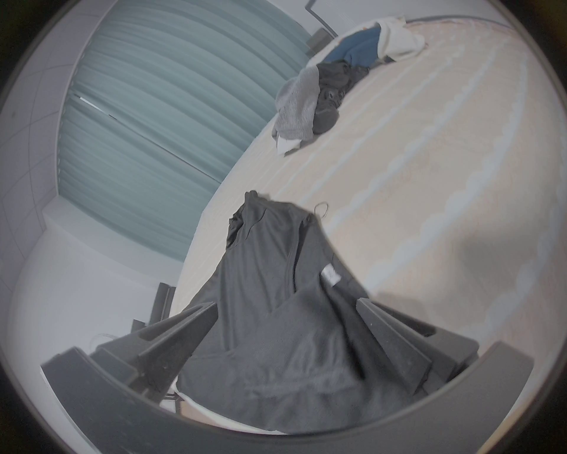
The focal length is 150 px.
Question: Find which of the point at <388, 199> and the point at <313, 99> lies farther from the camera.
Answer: the point at <313, 99>

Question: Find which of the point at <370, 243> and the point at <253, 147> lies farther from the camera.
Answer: the point at <253, 147>

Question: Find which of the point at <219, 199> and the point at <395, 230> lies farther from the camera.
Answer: the point at <219, 199>

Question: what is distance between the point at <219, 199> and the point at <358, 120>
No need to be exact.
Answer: 90cm

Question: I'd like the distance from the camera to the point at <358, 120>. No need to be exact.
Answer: 22cm

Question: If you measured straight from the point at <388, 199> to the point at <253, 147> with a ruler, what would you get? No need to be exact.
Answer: 97cm

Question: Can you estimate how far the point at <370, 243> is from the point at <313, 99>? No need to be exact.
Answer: 32cm

